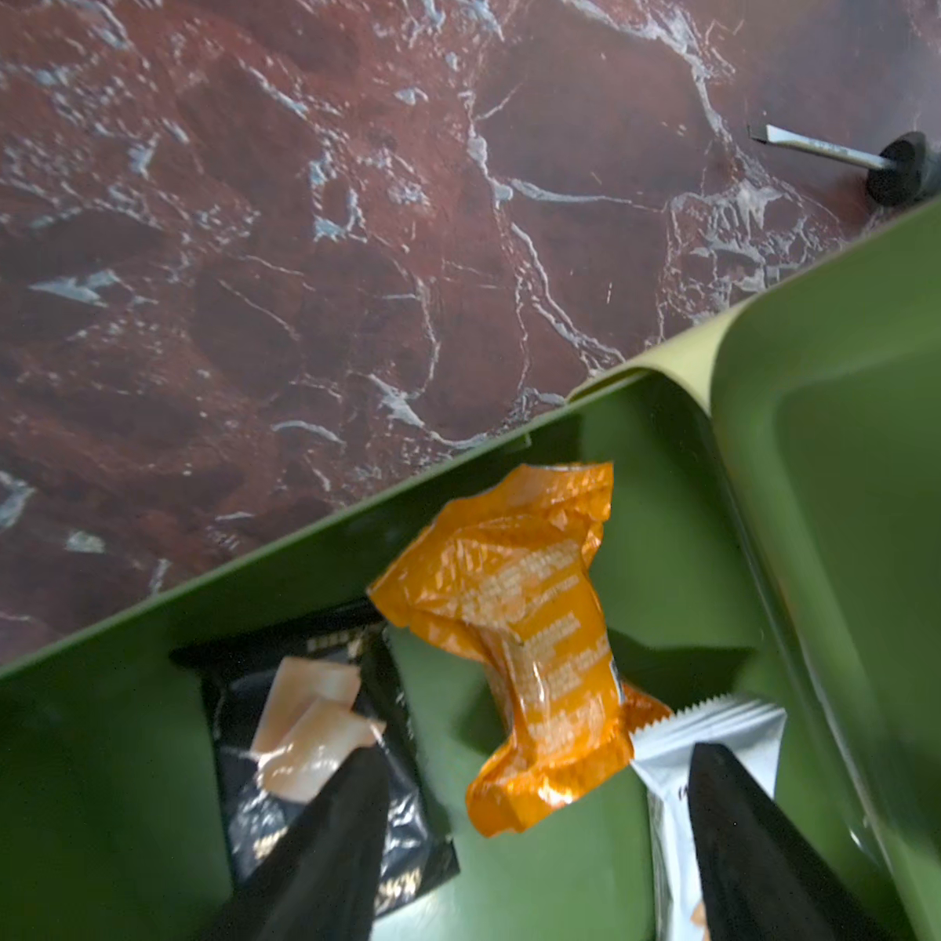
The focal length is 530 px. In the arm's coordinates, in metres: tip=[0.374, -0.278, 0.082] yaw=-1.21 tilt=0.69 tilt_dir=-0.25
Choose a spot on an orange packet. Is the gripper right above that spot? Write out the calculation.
Orange packet: at (488, 590)
Where the gripper would land: (447, 677)
Error right in the image ≈ 0.004 m
Error up in the image ≈ 0.025 m
Image right, in the arm's axes = (cos(yaw), sin(yaw)) = (cos(-1.21), sin(-1.21)) = (0.353, -0.936)
Image up, in the arm's axes = (-sin(yaw), cos(yaw)) = (0.936, 0.353)
Move = error right × image right + error up × image up = 0.004 × (0.353, -0.936) + 0.025 × (0.936, 0.353) = (0.025, 0.005) m
Goal = tip + move = (0.374, -0.278) + (0.025, 0.005) = (0.399, -0.273) m
Length of the move = √(0.025² + 0.005²) = 0.025 m
Lined up (within 0.02 m)? 0.025 ≥ 0.02, so no
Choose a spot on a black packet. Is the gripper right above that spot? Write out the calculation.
Black packet: at (337, 635)
Where the gripper would land: (447, 677)
Error right in the image ≈ -0.031 m
Error up in the image ≈ 0.017 m
Image right, in the arm's axes = (cos(yaw), sin(yaw)) = (cos(-1.21), sin(-1.21)) = (0.353, -0.936)
Image up, in the arm's axes = (-sin(yaw), cos(yaw)) = (0.936, 0.353)
Move = error right × image right + error up × image up = -0.031 × (0.353, -0.936) + 0.017 × (0.936, 0.353) = (0.005, 0.035) m
Goal = tip + move = (0.374, -0.278) + (0.005, 0.035) = (0.379, -0.243) m
Length of the move = √(0.005² + 0.035²) = 0.035 m
Lined up (within 0.02 m)? 0.035 ≥ 0.02, so no
